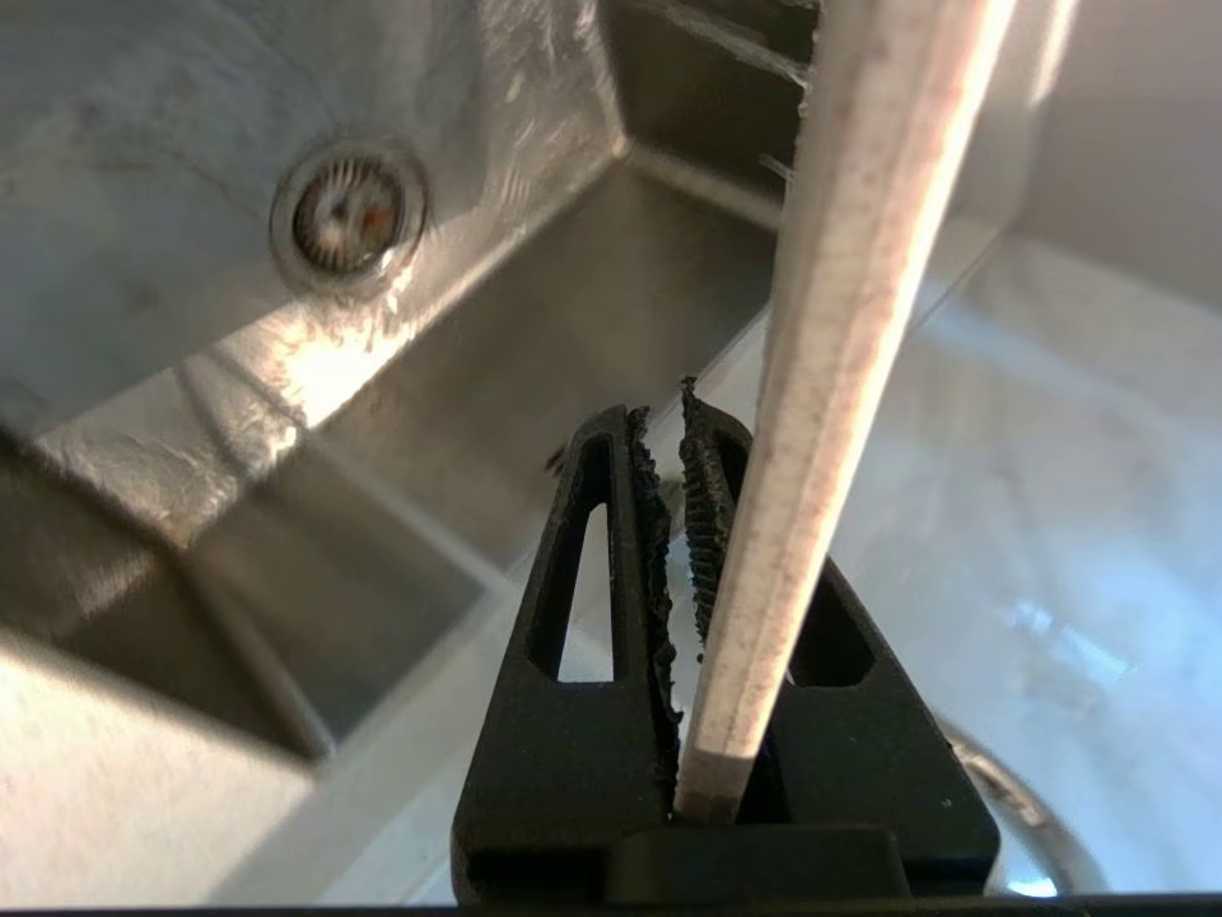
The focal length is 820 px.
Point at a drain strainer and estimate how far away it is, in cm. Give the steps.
Position in the image: (349, 201)
Opposite edges: (344, 291), (350, 137)
Size in pixels = √((350 - 344)² + (291 - 137)²) = 154 px
Real size ≈ 10.3 cm
Distance from the camera = focal length · real size / size in pixels = 820 · 10.3 / 154 = 54.8 cm
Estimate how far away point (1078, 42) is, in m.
0.599
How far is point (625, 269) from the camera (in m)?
0.639
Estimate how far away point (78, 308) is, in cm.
45.8
